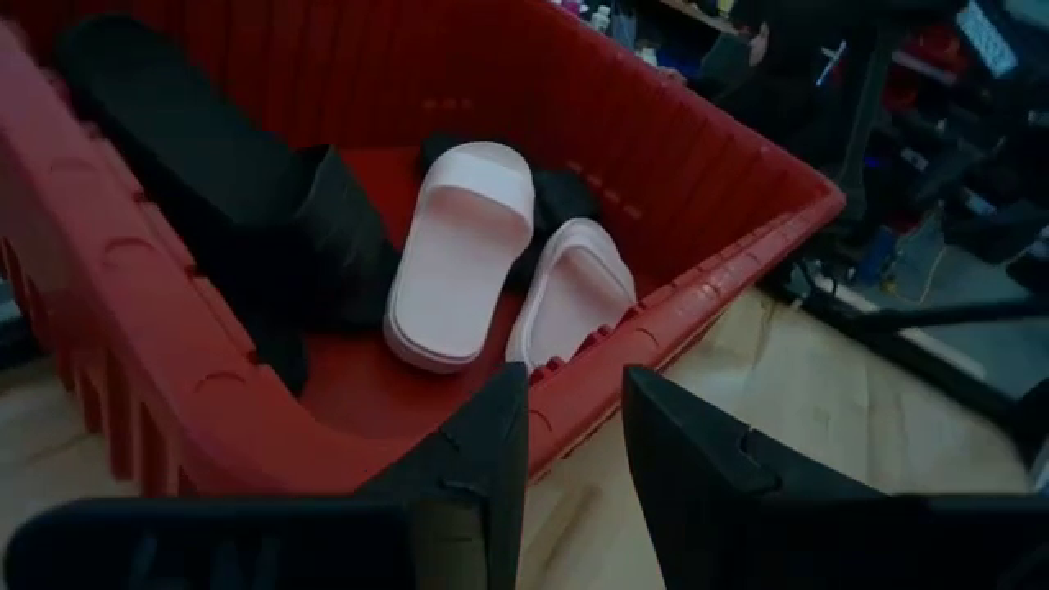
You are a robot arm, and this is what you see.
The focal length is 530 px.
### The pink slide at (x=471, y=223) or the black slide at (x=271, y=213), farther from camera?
The pink slide.

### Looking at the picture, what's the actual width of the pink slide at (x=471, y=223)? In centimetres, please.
~9 cm.

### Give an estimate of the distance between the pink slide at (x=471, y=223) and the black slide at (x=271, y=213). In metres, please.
~0.16 m.

